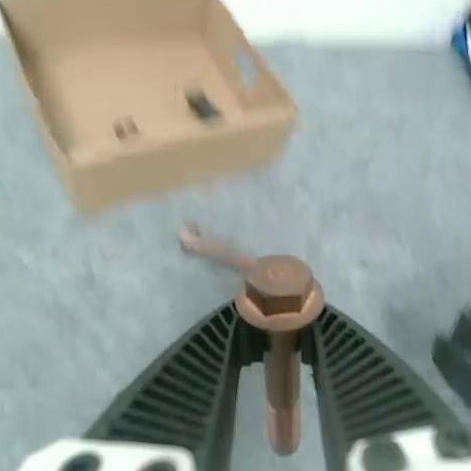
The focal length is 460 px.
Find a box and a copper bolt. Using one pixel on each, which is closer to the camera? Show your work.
Box: pixel (175, 137), depth ≈ 33.9 cm
Copper bolt: pixel (278, 294), depth ≈ 11.0 cm
Depths: 11.0 < 33.9
Closer to the camera: copper bolt
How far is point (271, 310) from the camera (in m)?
0.11
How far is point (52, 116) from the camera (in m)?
0.40
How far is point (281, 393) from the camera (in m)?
0.13
